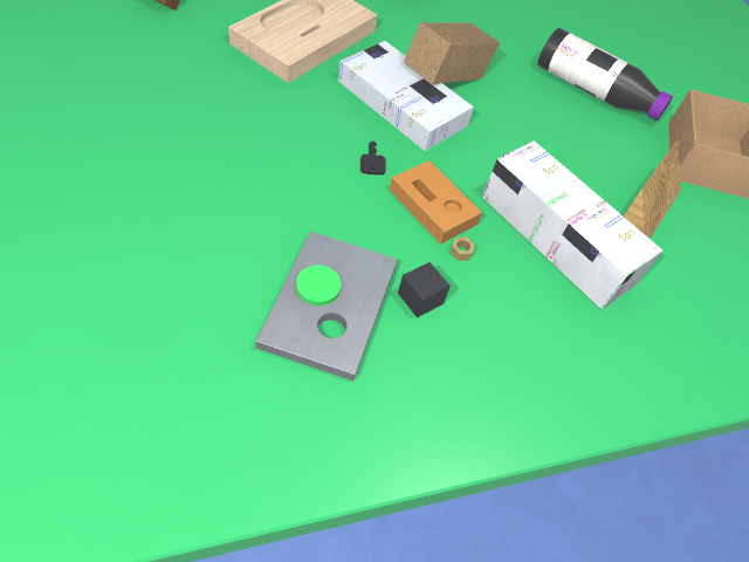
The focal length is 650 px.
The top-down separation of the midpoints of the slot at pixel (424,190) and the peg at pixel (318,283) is 5.9 inches.
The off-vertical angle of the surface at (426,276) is 90 degrees.
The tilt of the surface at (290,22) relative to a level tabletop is 1 degree.
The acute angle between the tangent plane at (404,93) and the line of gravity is 90 degrees.
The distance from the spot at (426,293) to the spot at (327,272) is 3.4 inches.
